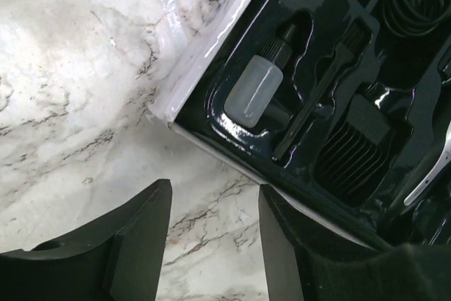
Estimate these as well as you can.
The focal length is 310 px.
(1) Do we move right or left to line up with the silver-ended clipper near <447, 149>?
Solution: It's right for the silver-ended clipper near <447, 149>.
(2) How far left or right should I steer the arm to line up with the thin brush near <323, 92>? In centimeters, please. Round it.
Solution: For the thin brush near <323, 92>: 6 cm to the right.
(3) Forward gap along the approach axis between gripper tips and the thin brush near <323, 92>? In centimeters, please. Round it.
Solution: Approx. 4 cm.
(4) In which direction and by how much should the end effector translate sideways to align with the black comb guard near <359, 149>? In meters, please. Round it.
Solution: That's 0.08 m to the right.
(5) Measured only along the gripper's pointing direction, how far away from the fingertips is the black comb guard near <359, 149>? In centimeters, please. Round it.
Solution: Approximately 3 cm.
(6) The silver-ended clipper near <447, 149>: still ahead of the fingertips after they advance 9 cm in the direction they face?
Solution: No.
